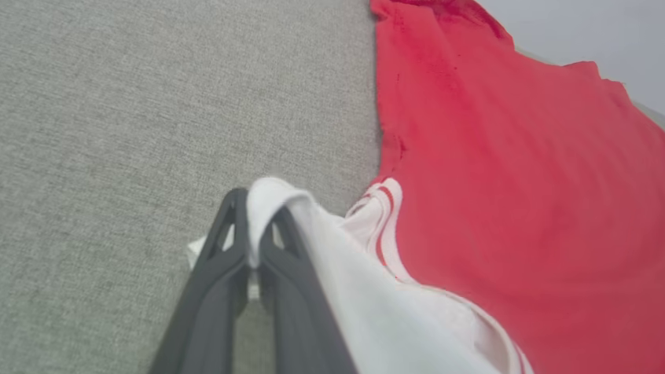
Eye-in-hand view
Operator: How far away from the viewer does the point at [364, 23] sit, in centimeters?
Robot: Approximately 32.3 cm.
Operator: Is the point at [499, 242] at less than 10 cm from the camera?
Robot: nope
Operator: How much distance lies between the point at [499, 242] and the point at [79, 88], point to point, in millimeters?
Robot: 232 mm
